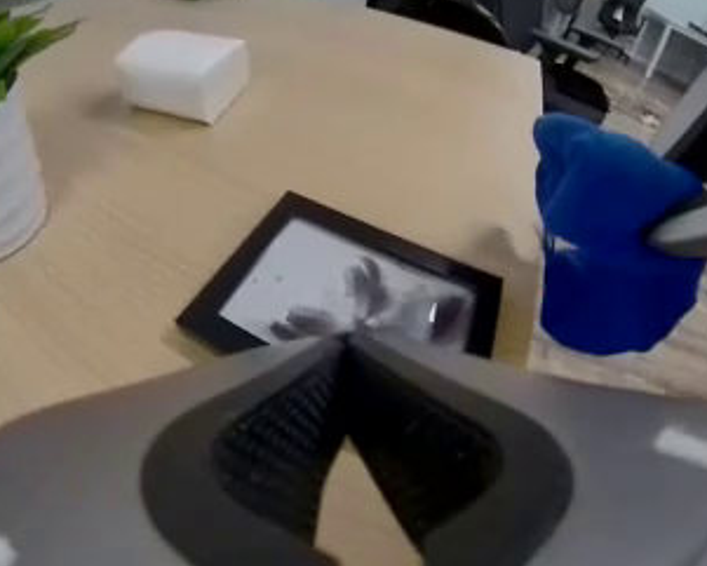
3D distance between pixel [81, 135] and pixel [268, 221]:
21cm
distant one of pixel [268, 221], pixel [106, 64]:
Pixel [106, 64]
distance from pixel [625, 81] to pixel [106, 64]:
406cm
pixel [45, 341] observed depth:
16cm
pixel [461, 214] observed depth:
26cm
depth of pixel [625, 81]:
259cm
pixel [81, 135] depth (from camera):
24cm
